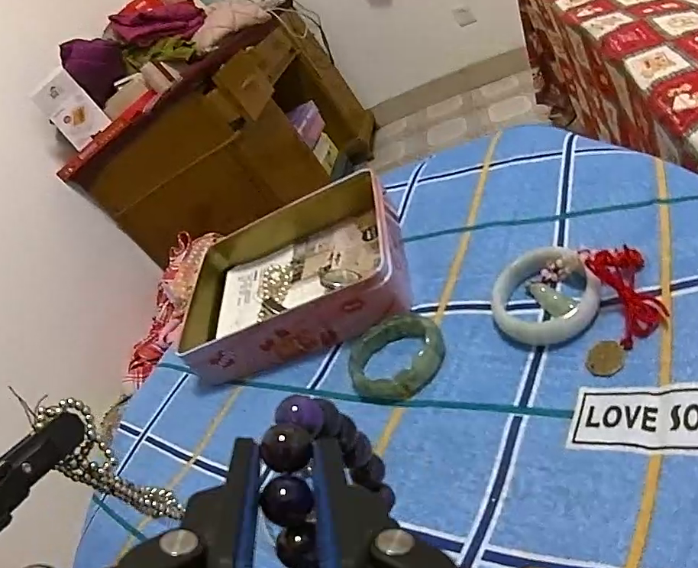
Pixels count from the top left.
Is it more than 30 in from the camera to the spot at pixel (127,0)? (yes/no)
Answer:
yes
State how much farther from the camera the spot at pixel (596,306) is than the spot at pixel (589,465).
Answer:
Depth difference is 2.2 in.
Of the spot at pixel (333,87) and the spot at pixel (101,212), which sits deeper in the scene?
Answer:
The spot at pixel (333,87) is the farther one.
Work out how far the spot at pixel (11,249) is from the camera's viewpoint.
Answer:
41.9 in from the camera.
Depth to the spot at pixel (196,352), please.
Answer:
14.6 in from the camera.
